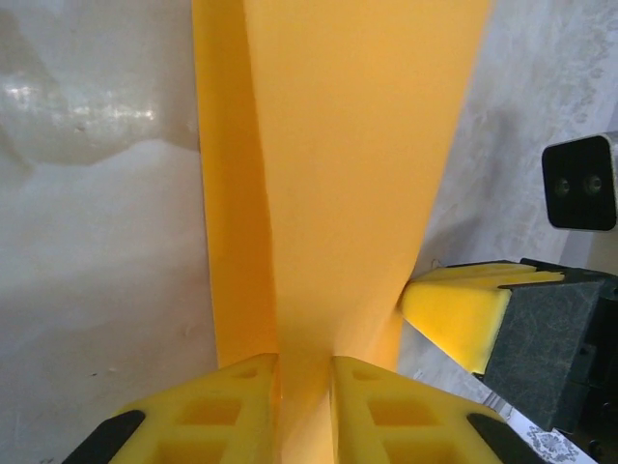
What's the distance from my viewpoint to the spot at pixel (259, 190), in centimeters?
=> Looks like 8.5 cm.
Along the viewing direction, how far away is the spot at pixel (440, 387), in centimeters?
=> It's 26.4 cm away.
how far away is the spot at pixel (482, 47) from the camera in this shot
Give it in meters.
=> Approximately 0.148 m.
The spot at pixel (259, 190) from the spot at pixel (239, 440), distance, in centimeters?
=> That's roughly 5.0 cm.
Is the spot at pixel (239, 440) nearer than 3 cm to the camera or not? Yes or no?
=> no
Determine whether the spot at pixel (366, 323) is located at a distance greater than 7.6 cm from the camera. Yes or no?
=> yes
